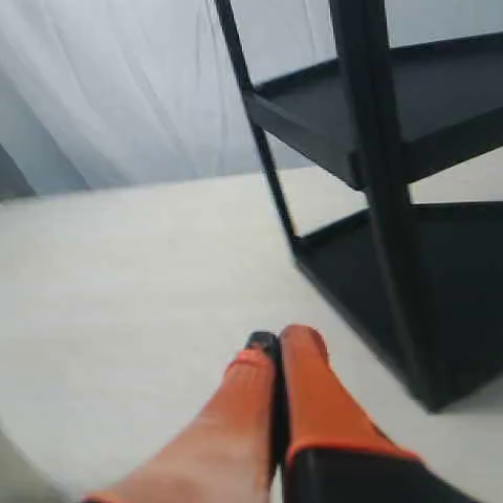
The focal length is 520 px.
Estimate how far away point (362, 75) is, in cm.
23.2
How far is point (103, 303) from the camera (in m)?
0.559
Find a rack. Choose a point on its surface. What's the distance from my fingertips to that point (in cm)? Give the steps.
Where the fingertips would meet: pixel (281, 367), depth ≈ 12.0 cm
Rack: pixel (411, 209), depth ≈ 26.7 cm
Forward = object depth − fingertip depth = 26.7 − 12.0 = 14.7 cm
Right of the fingertips ≈ 6.7 cm
Down from the fingertips ≈ -4.3 cm
Straight-line distance = √(forward² + right² + down²) = √(14.7² + 6.7² + (-4.3)²) = 16.7 cm
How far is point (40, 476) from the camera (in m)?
0.374
